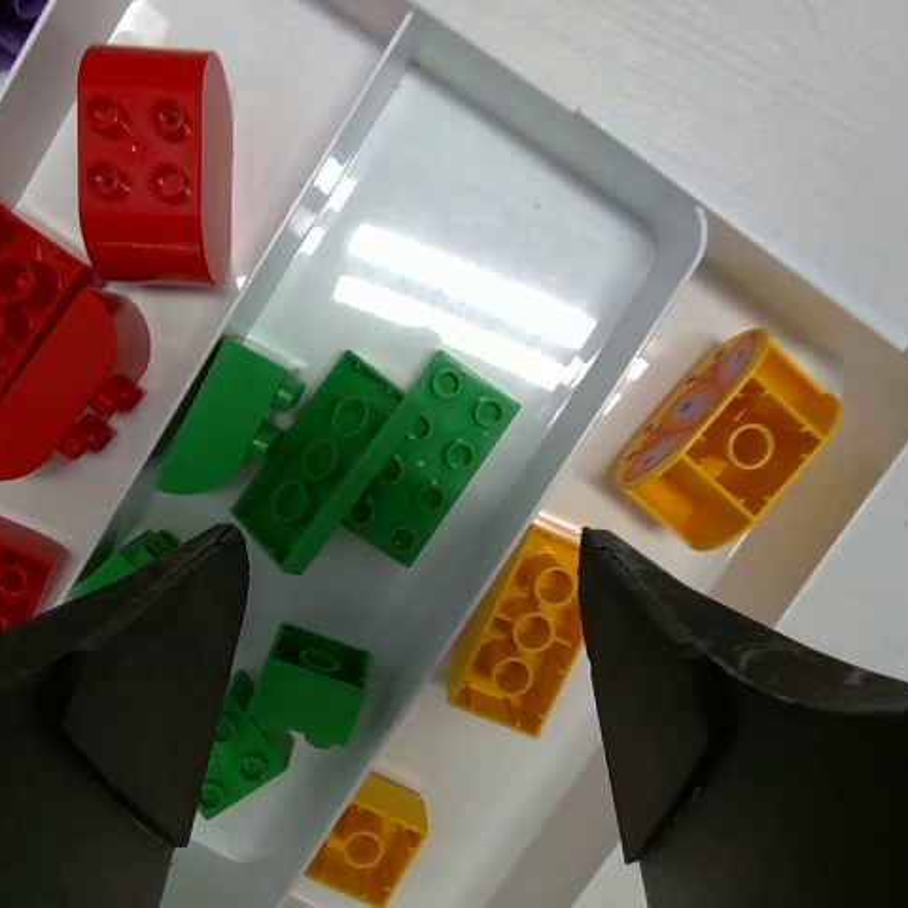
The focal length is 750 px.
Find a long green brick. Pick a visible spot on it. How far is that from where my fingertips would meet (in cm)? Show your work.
Where the fingertips would meet: pixel (409, 545), depth ~ 14.9 cm
Long green brick: pixel (456, 415), depth ~ 23.2 cm
Ahead = object depth - fingertip depth = 23.2 - 14.9 = 8.3 cm
Right of the fingertips ~ 1.2 cm
Down from the fingertips ~ -3.1 cm
Straight-line distance = sqrt(ahead**2 + right**2 + down**2) = sqrt(8.3**2 + 1.2**2 + (-3.1)**2) = 8.9 cm
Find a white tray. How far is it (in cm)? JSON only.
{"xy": [532, 209], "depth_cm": 23.6}
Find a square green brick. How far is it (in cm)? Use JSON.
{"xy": [250, 757], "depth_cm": 22.9}
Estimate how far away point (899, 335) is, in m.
0.21
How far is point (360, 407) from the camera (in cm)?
22.4
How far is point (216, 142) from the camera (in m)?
0.21
